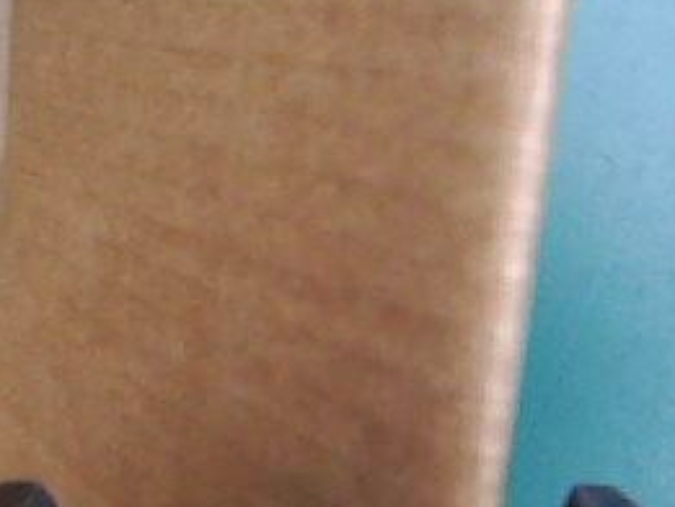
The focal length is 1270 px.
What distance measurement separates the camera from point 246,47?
11.6cm

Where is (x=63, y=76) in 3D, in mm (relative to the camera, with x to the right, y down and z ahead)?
(-36, -23, 165)

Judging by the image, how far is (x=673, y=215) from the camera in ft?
0.625

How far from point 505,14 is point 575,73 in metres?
0.108

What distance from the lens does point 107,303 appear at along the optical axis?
0.485 ft

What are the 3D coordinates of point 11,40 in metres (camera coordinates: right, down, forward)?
(-0.048, -0.032, 0.188)

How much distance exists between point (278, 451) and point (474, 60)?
4.0 cm

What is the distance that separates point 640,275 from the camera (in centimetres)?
19.2

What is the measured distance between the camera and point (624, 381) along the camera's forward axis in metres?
0.194

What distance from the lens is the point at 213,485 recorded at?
12.1 cm

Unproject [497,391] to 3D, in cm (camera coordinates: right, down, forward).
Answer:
(1.1, 0.9, 8.7)

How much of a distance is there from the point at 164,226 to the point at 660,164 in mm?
87

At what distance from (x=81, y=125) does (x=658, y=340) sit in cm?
9.2

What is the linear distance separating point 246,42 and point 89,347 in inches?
2.07

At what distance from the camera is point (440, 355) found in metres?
0.089

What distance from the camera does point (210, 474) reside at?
0.399 ft

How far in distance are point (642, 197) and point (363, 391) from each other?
104 millimetres

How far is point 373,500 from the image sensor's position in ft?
0.316
